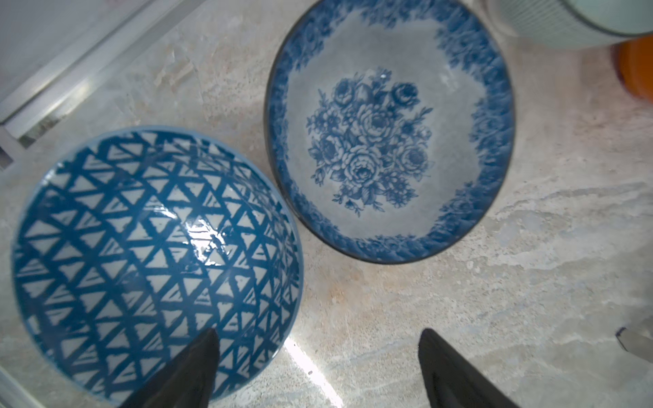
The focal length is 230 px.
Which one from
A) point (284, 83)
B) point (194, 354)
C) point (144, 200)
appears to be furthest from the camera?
point (144, 200)

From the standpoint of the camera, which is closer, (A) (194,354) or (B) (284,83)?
(A) (194,354)

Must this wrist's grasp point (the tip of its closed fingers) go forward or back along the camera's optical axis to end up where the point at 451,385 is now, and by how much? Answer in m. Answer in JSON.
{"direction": "back", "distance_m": 0.021}

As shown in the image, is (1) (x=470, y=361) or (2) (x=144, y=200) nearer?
(2) (x=144, y=200)

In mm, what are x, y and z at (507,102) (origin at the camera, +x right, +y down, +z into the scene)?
(89, -48, 109)

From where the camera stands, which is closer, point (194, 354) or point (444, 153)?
point (194, 354)

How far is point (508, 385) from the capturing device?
0.188 meters

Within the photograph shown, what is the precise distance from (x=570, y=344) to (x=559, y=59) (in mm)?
214

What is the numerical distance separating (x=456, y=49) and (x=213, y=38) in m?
0.141

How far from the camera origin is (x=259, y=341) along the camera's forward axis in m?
0.119

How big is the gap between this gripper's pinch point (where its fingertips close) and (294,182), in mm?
67

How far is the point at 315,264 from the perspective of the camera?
16.5 cm

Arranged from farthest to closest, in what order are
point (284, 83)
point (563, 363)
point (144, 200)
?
point (563, 363)
point (144, 200)
point (284, 83)

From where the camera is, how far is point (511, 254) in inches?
7.04

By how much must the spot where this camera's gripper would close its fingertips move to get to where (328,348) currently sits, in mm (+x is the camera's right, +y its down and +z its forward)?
(6, 46, 75)

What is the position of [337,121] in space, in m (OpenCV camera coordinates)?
(0.010, -0.052, 0.147)

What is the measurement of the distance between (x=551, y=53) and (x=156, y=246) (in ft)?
0.999

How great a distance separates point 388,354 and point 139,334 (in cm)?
16.4

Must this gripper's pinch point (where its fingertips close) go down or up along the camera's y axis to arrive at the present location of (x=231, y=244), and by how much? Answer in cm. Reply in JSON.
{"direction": "up", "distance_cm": 2.9}

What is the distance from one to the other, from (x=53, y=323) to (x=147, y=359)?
0.139 feet

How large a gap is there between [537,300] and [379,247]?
0.555ft

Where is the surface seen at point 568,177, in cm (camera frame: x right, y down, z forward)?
(19.4, -2.3, 17.8)

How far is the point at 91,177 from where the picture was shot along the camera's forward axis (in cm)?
10.2

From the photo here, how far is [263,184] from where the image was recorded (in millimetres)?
104

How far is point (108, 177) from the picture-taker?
0.355ft

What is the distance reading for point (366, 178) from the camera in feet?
0.501

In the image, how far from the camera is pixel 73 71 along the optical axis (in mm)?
139
